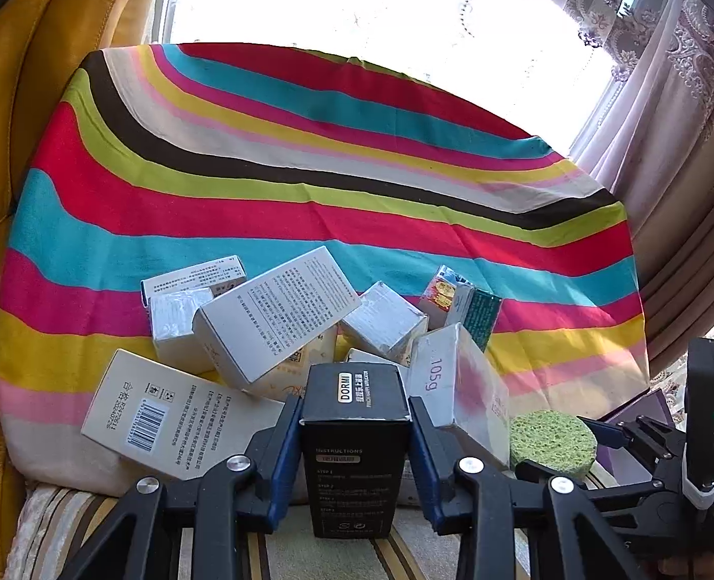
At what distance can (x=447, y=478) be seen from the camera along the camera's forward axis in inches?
2.71

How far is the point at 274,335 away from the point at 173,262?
0.152 metres

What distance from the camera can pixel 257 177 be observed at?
34.4 cm

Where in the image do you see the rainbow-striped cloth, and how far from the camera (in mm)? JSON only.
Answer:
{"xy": [307, 183], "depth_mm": 363}

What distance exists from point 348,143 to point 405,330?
16.08 inches

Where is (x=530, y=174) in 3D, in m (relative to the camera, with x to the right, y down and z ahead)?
(0.370, -0.259, 0.575)

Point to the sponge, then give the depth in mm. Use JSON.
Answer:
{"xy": [553, 441], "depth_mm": 174}

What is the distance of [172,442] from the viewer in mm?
105

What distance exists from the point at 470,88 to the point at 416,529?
73.9 cm

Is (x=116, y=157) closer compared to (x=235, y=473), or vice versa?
(x=235, y=473)

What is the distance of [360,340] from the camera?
19.1cm

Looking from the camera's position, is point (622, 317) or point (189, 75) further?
point (622, 317)

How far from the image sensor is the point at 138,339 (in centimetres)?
17.7

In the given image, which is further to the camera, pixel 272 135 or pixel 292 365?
pixel 272 135

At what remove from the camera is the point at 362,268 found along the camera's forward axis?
0.942ft

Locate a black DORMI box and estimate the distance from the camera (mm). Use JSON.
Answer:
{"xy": [353, 459], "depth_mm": 97}

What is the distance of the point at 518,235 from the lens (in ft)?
1.537

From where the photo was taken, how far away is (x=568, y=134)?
625mm

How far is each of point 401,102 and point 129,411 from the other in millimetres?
614

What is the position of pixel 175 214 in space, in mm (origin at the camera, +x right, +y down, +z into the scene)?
(-174, -76, 263)

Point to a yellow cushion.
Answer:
(26, 122)
